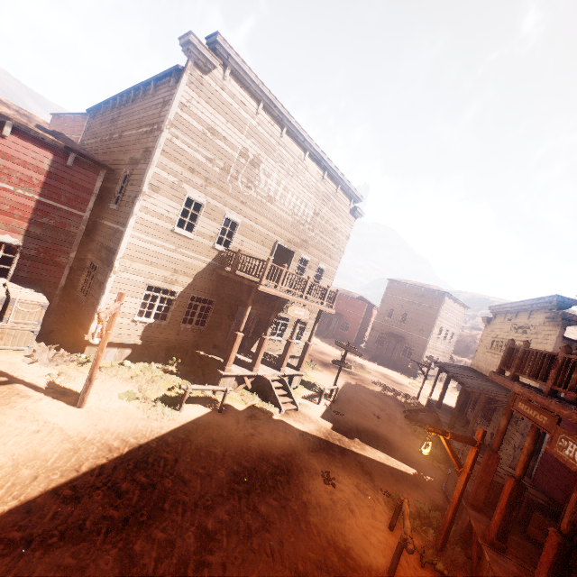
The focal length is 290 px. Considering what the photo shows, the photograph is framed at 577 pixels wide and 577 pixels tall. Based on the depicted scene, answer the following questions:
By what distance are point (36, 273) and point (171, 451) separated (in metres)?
8.91

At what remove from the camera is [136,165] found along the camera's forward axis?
11.2 metres

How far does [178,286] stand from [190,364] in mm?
3741

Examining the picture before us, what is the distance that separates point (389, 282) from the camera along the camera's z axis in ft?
134

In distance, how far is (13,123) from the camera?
31.1 feet

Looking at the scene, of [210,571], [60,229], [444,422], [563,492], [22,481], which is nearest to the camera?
[210,571]

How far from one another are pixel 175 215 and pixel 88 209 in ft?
12.0

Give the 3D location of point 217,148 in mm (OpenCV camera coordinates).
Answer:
(-2928, -5801, 11938)

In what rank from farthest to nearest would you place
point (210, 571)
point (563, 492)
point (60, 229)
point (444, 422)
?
point (444, 422), point (60, 229), point (563, 492), point (210, 571)

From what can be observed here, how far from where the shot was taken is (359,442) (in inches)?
482

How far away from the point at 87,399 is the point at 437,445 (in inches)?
617

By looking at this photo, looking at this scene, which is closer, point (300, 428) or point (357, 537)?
point (357, 537)

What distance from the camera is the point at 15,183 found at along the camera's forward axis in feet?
32.9

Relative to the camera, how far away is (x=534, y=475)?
1066 cm

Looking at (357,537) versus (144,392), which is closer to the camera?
(357,537)

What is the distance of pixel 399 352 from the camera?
122 feet

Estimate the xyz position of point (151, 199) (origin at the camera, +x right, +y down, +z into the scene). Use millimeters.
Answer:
(-5052, -3263, 10602)

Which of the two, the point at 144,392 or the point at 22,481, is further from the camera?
the point at 144,392

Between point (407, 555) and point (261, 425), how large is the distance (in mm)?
5526

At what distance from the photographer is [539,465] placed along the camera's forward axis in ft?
34.8

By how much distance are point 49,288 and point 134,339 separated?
3951 millimetres

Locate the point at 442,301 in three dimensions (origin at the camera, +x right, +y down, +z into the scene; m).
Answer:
(18.65, 1.59, 35.00)

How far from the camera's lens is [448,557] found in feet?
24.3
